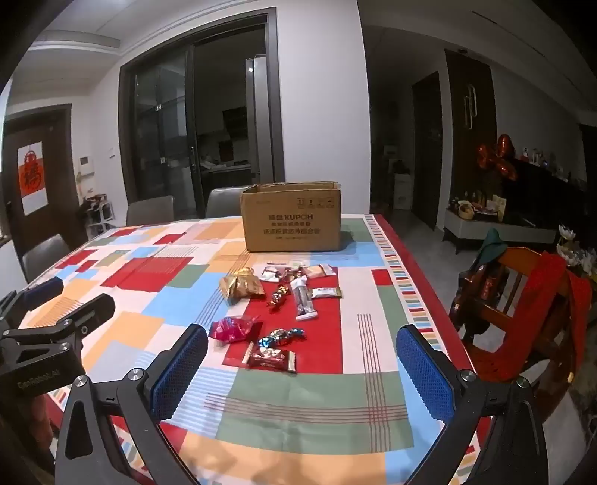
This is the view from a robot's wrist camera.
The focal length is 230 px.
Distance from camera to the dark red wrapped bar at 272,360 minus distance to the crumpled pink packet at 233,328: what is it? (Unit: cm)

-4.3cm

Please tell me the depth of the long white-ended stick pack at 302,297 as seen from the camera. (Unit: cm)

37.1cm

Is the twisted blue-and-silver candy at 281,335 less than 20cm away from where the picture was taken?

No

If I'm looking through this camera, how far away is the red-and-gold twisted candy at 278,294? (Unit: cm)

38.6cm

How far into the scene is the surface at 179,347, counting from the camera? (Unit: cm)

8.0cm

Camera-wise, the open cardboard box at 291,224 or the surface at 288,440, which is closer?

The surface at 288,440

